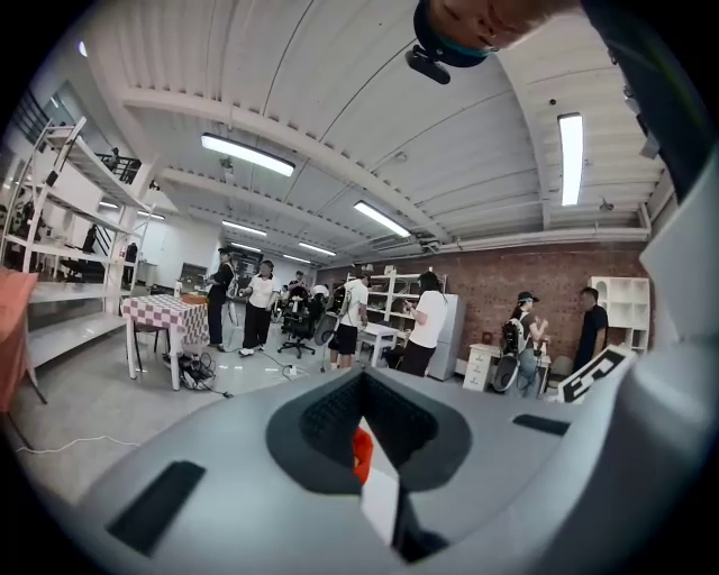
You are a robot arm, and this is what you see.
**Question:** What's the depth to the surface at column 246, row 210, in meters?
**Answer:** around 3.362 meters

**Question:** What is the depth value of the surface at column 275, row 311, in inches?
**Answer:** around 183.7 inches

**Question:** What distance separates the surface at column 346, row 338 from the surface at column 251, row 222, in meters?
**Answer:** around 4.233 meters

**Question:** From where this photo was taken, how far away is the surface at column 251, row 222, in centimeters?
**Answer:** around 402.6 centimeters

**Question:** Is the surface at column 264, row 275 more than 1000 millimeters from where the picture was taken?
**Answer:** yep

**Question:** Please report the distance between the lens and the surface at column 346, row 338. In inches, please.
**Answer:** around 79.0 inches

